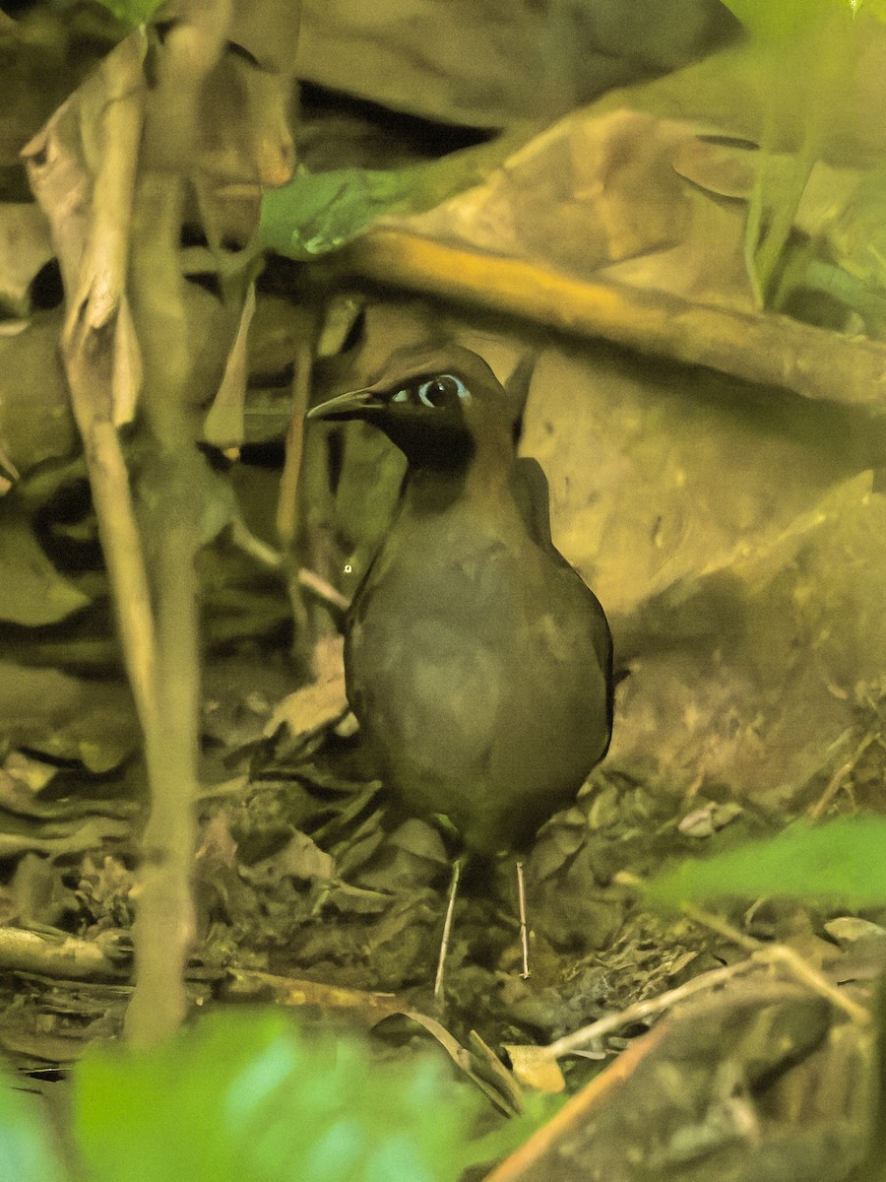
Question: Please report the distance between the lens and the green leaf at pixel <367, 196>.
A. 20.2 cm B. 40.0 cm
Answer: B

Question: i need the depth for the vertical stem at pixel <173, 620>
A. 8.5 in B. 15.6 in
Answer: B

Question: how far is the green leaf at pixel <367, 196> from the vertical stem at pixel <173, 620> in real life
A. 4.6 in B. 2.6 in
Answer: A

